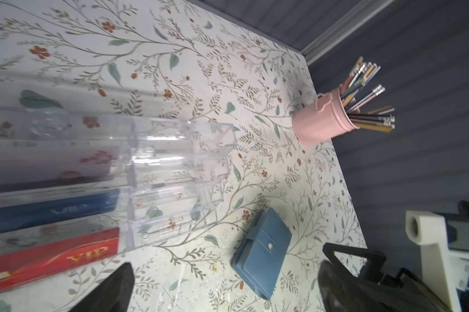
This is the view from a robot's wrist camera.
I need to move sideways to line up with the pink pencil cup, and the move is 8.5 inches to the right.
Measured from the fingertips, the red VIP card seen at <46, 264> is 6.0 inches away.
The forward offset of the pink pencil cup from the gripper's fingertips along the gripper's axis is 13.5 inches.
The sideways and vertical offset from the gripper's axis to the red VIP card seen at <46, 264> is 5.5 inches to the left and 1.7 inches down.
